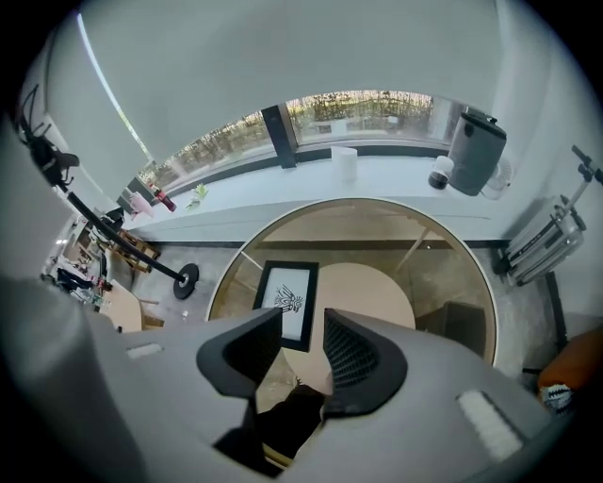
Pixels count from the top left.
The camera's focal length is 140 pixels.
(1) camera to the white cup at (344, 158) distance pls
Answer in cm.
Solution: 44.9
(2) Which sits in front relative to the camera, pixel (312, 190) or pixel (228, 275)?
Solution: pixel (228, 275)
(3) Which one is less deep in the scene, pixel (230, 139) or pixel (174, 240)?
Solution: pixel (230, 139)
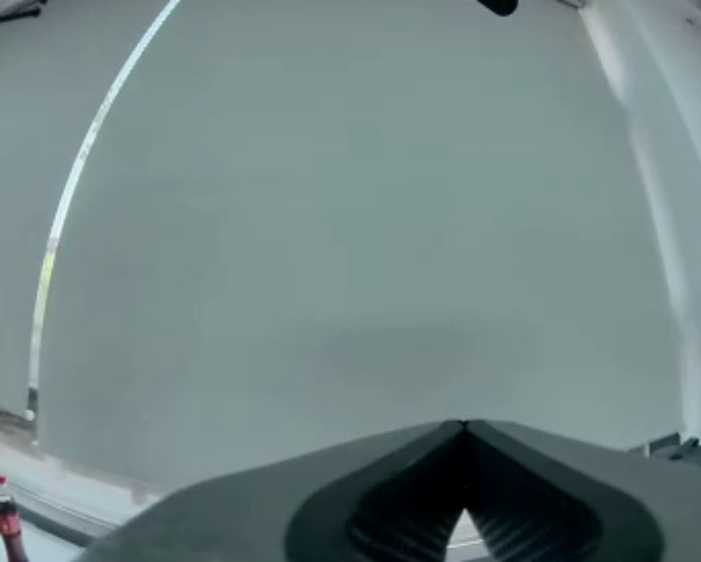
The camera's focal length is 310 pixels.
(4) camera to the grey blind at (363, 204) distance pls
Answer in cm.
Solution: 68.6
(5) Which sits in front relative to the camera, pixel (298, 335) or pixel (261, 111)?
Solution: pixel (298, 335)
